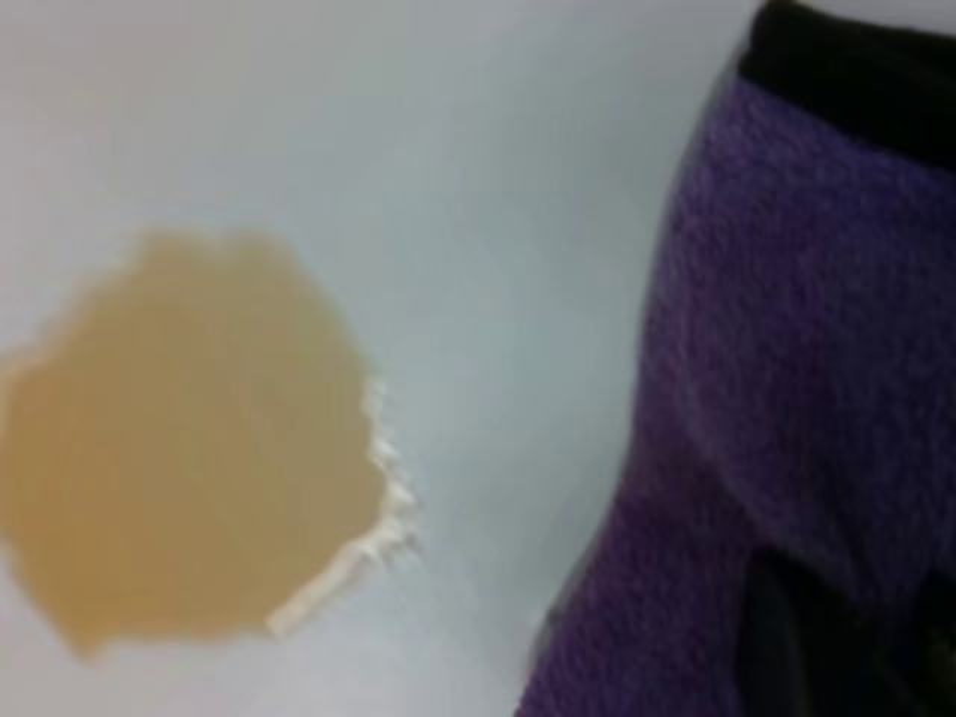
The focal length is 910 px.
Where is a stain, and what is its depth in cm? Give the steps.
Pixel: (187, 471)
Edge pixels: (26, 590), (340, 318)
Apparent size = sqrt((340 - 26)^2 + (590 - 318)^2) = 415 px
True size: about 7.6 cm
Distance from the camera = focal length * true size / apparent size = 910 * 7.6 / 415 = 16.7 cm
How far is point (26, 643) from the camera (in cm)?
16.5
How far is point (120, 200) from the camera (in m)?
0.151
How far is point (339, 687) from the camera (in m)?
0.160
